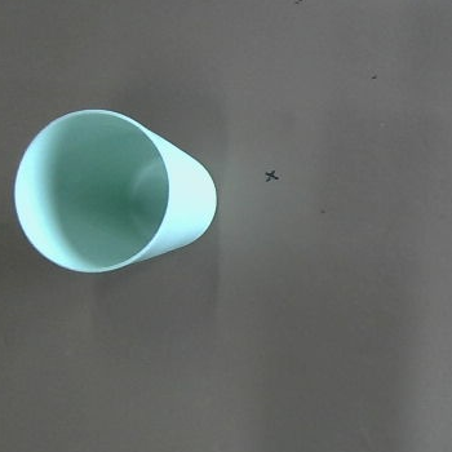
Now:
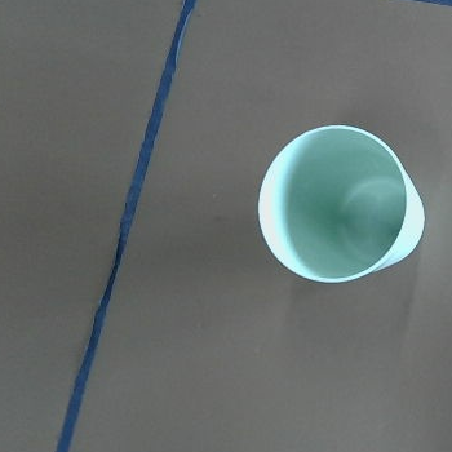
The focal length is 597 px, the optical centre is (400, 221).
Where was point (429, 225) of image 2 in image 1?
[223, 197]
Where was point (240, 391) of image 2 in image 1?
[57, 400]
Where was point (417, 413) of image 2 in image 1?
[241, 383]
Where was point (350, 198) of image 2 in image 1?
[138, 183]
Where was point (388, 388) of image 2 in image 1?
[208, 365]
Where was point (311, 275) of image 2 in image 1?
[87, 268]
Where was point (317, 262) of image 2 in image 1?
[98, 254]
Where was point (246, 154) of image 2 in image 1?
[18, 154]
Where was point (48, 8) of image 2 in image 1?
out of view
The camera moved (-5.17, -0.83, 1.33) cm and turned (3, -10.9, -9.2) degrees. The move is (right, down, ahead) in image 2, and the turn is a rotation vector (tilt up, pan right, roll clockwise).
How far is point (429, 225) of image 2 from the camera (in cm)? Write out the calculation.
In image 1: (223, 197)
Lens distortion: small
Corrected for the turn = (223, 197) rotated by (-3, 10.9, 9.2) degrees = (344, 211)
Shift in x = 344 - 429 = -85 px
Pixels from centre = 344 - 400 = -56 px
Depth = (focal length * move right - pixels from centre * move ahead) / shift = (597 * (-5.17) - (-56) * 1.33) / (-85) = (-3086.49 - (-74.48)) / (-85) = -3012.01 / (-85) = 35.4 cm
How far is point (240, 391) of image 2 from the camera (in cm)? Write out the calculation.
In image 1: (57, 400)
Lens distortion: small
Corrected for the turn = (57, 400) rotated by (-3, 10.9, 9.2) degrees = (167, 373)
Shift in x = 167 - 240 = -73 px
Pixels from centre = 167 - 400 = -233 px
Depth = (focal length * move right - pixels from centre * move ahead) / shift = (597 * (-5.17) - (-233) * 1.33) / (-73) = (-3086.49 - (-309.89)) / (-73) = -2776.6 / (-73) = 38.0 cm
